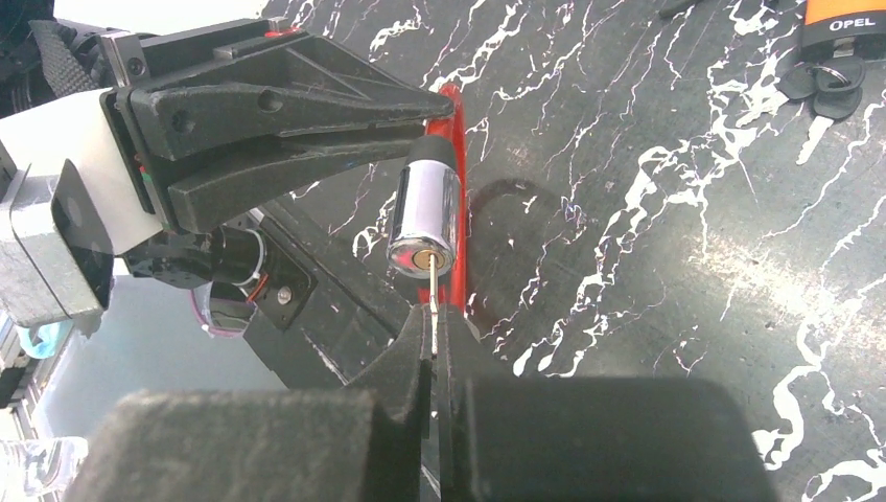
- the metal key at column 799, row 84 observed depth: 28.8 cm
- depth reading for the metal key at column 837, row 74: 26.8 cm
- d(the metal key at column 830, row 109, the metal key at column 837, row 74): 2.1 cm
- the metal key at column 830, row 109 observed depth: 27.9 cm
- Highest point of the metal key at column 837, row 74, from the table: 1.9 cm
